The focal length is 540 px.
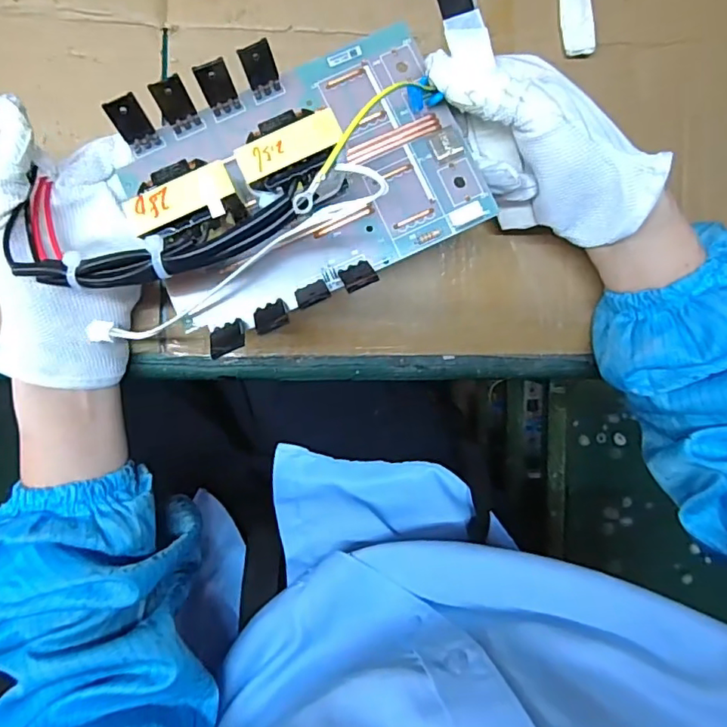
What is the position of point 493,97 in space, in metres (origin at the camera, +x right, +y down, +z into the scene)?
(0.060, -0.126, 0.244)

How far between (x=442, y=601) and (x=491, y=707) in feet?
0.347

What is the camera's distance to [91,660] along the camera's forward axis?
28.9 cm

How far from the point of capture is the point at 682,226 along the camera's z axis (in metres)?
0.291

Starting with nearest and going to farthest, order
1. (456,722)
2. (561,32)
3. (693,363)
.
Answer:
(456,722) < (693,363) < (561,32)

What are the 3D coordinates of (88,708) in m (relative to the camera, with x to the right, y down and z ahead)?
(-0.139, 0.169, 0.292)

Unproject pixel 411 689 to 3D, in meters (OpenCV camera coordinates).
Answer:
(0.019, 0.138, 0.261)

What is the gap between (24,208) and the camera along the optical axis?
239 mm

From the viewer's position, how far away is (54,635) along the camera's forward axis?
0.966ft

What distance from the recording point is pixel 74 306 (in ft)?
0.886

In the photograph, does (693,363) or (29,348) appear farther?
(693,363)

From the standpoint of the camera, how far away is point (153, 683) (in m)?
0.305

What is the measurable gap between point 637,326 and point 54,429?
1.077 ft

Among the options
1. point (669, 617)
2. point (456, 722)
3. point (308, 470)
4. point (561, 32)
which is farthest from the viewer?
point (308, 470)

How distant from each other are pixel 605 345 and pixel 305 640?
257 millimetres

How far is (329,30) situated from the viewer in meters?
0.312

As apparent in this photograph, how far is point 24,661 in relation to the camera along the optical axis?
0.285 metres

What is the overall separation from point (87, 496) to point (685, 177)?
414 mm

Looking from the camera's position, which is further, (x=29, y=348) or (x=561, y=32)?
(x=561, y=32)

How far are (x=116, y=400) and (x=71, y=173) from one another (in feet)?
0.423

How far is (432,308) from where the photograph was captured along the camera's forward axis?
0.344 metres

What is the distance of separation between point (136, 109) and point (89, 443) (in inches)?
7.17

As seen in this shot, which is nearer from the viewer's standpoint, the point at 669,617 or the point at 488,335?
the point at 669,617
